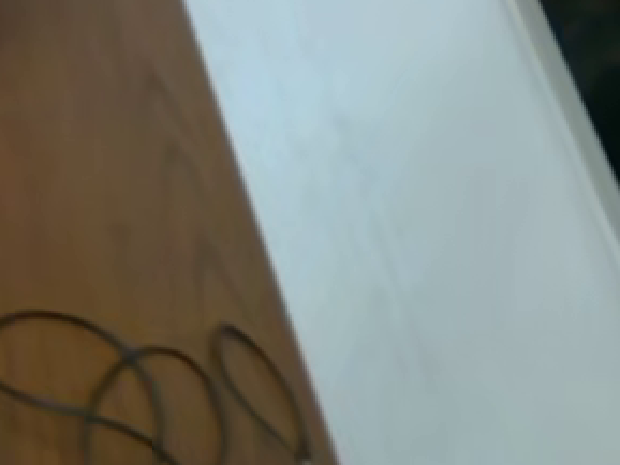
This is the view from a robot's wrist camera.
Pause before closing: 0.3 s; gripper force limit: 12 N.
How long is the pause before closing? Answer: The pause before closing is 0.3 s.
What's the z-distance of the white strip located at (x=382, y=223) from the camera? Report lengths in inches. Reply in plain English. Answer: About 29.0 inches.
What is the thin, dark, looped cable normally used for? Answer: A cable like this is normally used to carry power or data between devices.
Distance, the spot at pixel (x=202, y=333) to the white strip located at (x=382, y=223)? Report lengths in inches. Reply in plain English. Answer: Best guess: 8.4 inches.
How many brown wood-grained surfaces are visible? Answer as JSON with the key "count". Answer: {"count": 1}
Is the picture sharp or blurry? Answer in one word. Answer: Blurry
